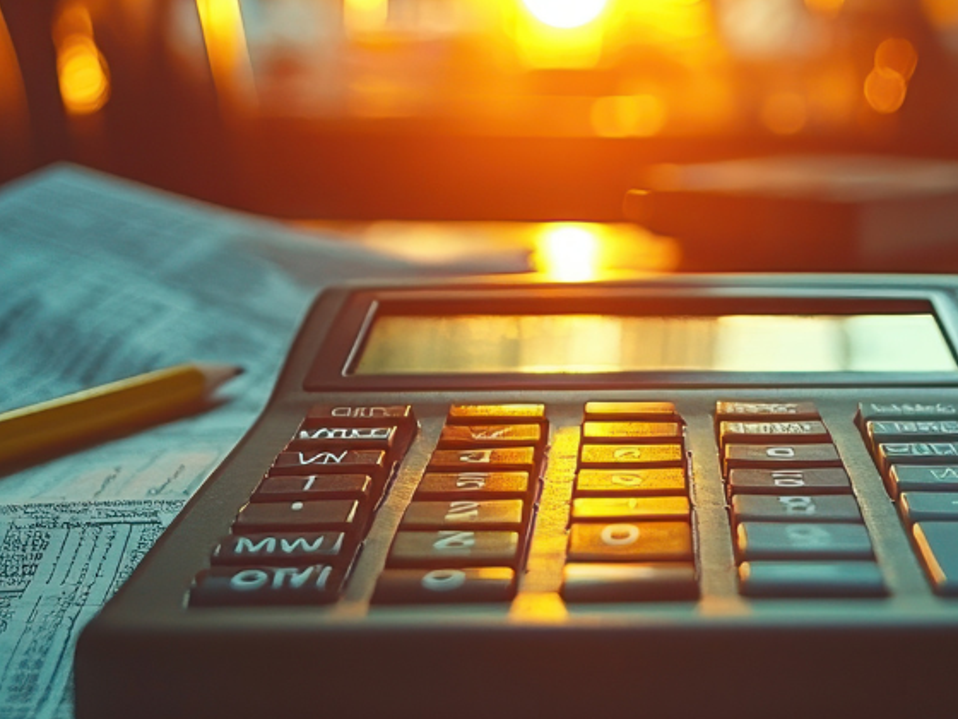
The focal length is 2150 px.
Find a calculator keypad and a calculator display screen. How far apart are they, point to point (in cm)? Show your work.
Calculator keypad: pixel (792, 505), depth: about 25.1 cm
Calculator display screen: pixel (657, 344), depth: about 34.9 cm
Difference across the image: about 2.3 cm
Depth difference = 34.9 - 25.1 = 9.8 cm
Straight-line distance = sqrt(difference across the image^2 + depth difference^2) = sqrt(2.3^2 + 9.8^2) = 10.1 cm
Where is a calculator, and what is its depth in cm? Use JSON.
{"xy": [666, 550], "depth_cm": 23.6}
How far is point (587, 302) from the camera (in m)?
0.370
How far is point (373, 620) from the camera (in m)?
0.223
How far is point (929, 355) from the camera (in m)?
0.344
